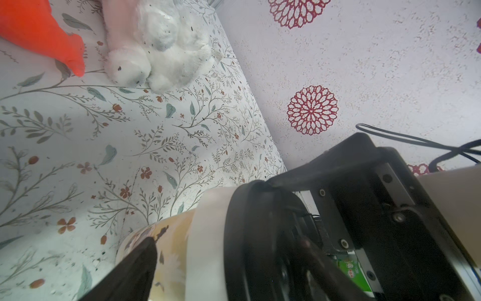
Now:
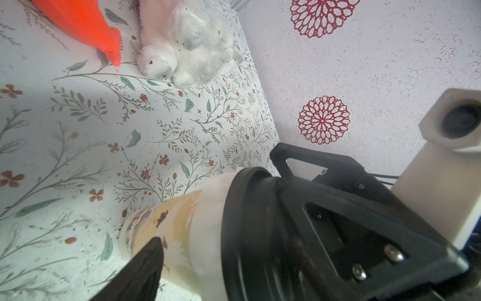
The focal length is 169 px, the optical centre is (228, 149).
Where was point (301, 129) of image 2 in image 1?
[290, 121]
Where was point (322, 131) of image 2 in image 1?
[312, 121]
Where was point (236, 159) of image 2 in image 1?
[227, 161]
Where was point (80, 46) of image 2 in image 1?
[34, 57]
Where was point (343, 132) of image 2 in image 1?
[332, 120]
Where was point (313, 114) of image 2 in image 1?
[301, 105]
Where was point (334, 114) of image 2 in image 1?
[322, 103]
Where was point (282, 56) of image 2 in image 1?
[265, 50]
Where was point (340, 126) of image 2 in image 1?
[329, 115]
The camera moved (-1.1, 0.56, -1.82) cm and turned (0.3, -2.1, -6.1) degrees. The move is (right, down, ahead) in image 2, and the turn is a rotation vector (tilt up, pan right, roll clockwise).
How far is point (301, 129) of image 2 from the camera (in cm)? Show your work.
Match in image 1: (290, 121)
Lens distortion: small
Without the rotation = (290, 121) rotated by (-0.3, 2.1, 6.1) degrees = (300, 129)
Parallax in x = 300 - 301 = -1 px, too small to triangulate
Estimated depth: about 69.1 cm
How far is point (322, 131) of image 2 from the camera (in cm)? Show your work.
Match in image 1: (312, 121)
Lens distortion: small
Without the rotation = (312, 121) rotated by (-0.3, 2.1, 6.1) degrees = (322, 131)
Parallax in x = 322 - 322 = 0 px, too small to triangulate
Estimated depth: about 64.8 cm
